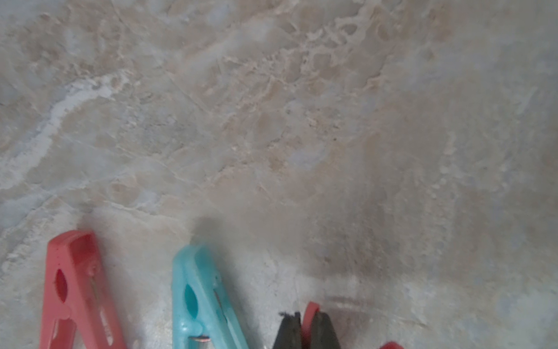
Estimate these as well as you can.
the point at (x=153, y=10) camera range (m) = 0.11
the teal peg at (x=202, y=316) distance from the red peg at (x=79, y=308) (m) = 0.05
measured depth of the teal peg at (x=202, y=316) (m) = 0.11
